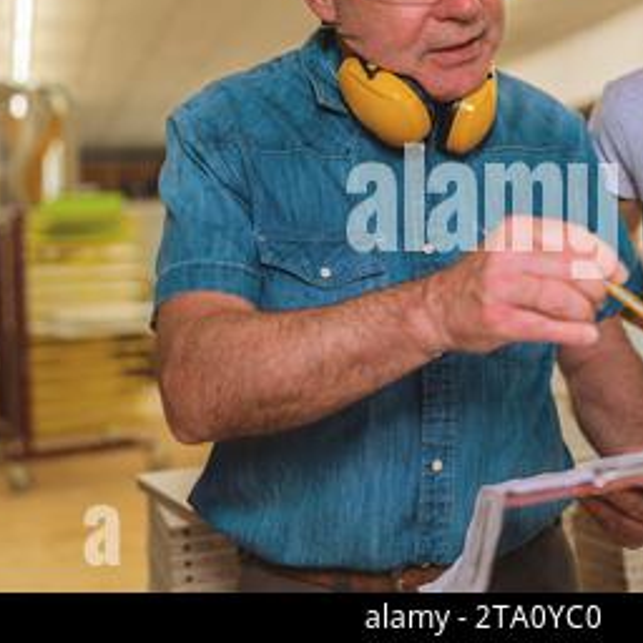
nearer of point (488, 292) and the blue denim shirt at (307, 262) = point (488, 292)
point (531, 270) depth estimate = 1.14 m
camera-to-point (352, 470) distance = 1.38 m
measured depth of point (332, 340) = 1.20 m
